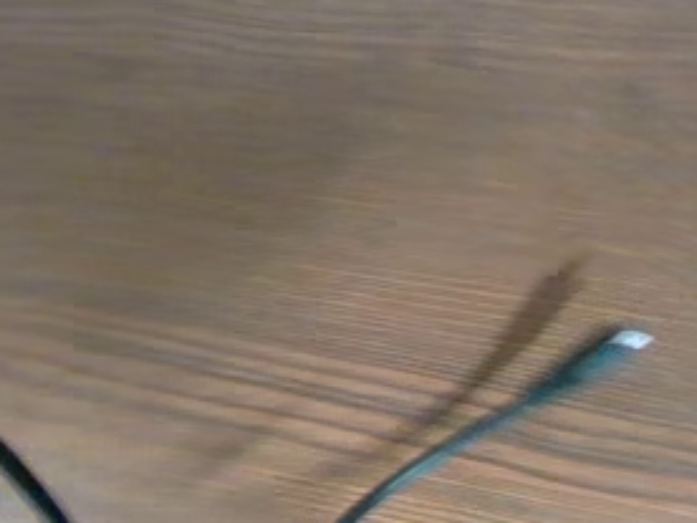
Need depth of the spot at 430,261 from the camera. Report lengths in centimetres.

About 33.8 cm.

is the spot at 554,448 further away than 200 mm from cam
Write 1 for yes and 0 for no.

1

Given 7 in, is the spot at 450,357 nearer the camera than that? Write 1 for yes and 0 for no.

0

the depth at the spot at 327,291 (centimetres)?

About 34.5 cm.

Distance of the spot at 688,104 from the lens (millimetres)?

About 333 mm.

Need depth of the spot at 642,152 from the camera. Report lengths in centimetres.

About 33.1 cm.

